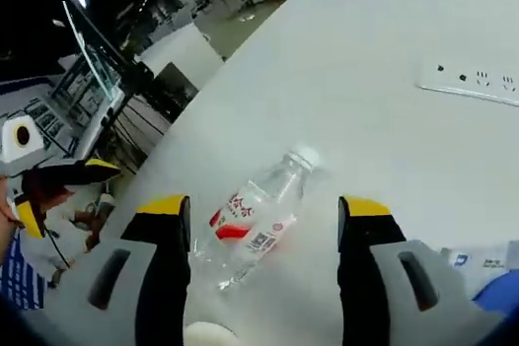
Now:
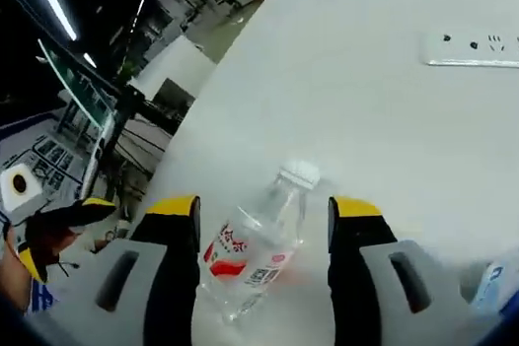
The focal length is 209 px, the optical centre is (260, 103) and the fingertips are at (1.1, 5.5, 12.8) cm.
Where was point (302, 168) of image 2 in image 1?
[306, 153]
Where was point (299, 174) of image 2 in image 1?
[304, 157]
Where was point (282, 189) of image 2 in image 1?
[287, 169]
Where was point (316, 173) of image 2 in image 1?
[316, 159]
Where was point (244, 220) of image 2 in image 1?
[253, 190]
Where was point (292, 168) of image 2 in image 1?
[299, 152]
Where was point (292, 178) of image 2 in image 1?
[298, 160]
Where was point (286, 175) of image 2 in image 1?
[293, 157]
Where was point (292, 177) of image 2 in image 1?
[298, 159]
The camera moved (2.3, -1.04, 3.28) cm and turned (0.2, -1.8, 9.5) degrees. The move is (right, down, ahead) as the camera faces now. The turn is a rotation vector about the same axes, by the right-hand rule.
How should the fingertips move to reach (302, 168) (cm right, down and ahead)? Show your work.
In image 1: (306, 153)
Lens distortion: small
With the camera's turn undone = (306, 153) rotated by (-0.2, 1.8, -9.5) degrees = (321, 145)
Shift in y = 145 - 168 = -23 px
Pixels from centre = 145 - 103 = 42 px
Depth = (focal length * move down - pixels from centre * move ahead) / shift = (209 * (-1.04) - 42 * 3.28) / (-23) = (-217.36 - 137.76) / (-23) = -355.12 / (-23) = 15.4 cm
Right of the camera ≈ 3.3 cm
Down from the camera ≈ 5.0 cm
Offset = (right, down, depth) - fingertips = (3.3, 5.0, 15.4) - (1.1, 5.5, 12.8) = (2.2, -0.5, 2.6) cm
Is that point where the fingertips would close? no
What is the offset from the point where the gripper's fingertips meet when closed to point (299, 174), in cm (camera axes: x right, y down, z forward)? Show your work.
In image 1: (304, 157)
Lens distortion: too large to triangulate
Depth by eye ≈ 14.3 cm
Right of the camera ≈ 2.8 cm
Down from the camera ≈ 5.2 cm
Offset = (right, down, depth) - fingertips = (2.8, 5.2, 14.3) - (1.1, 5.5, 12.8) = (1.7, -0.3, 1.5) cm
Is that point where the fingertips would close? no
